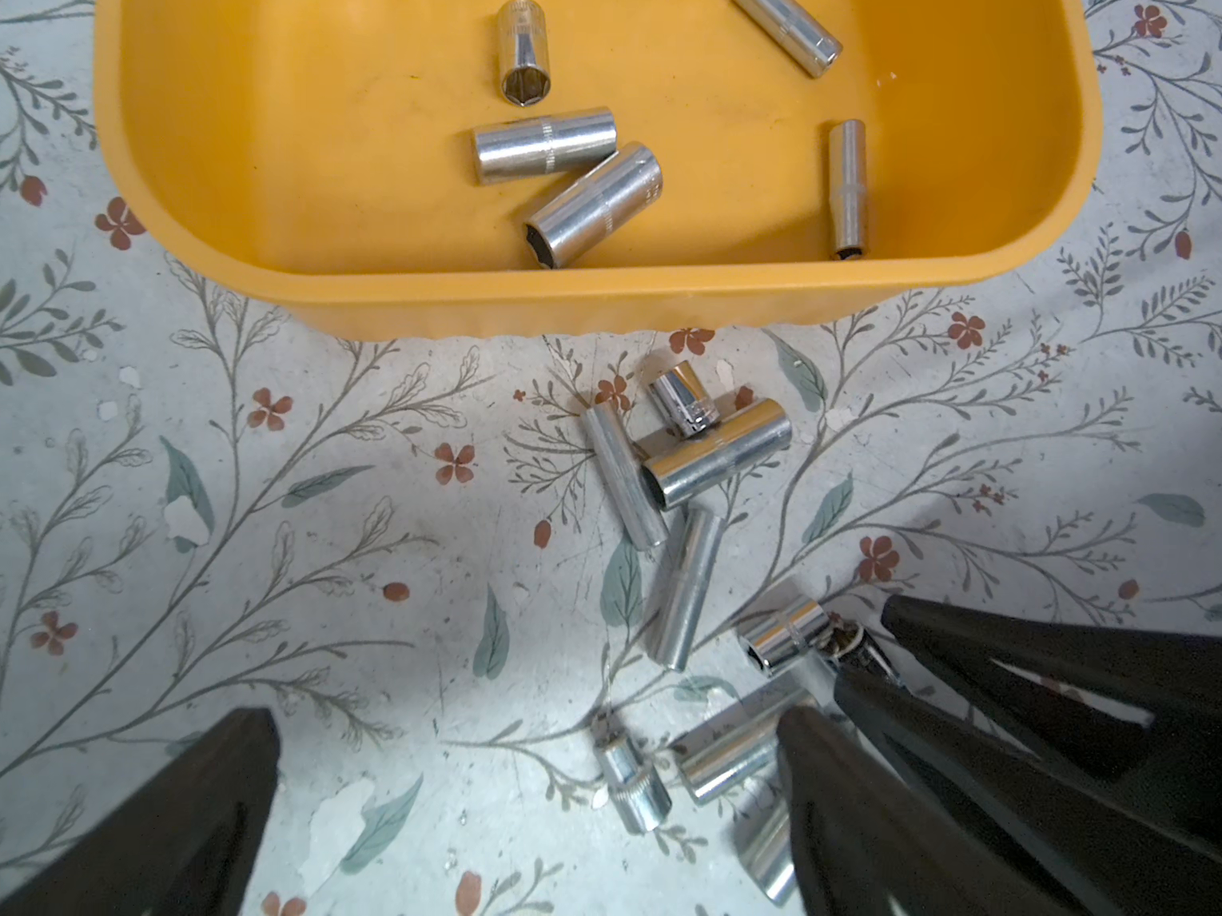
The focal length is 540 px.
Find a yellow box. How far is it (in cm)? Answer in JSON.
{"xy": [295, 81], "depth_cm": 19.1}
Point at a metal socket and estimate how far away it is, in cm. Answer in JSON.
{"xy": [753, 434], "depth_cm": 17.2}
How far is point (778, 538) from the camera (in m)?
0.180
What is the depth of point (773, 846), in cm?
16.5
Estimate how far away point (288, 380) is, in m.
0.177
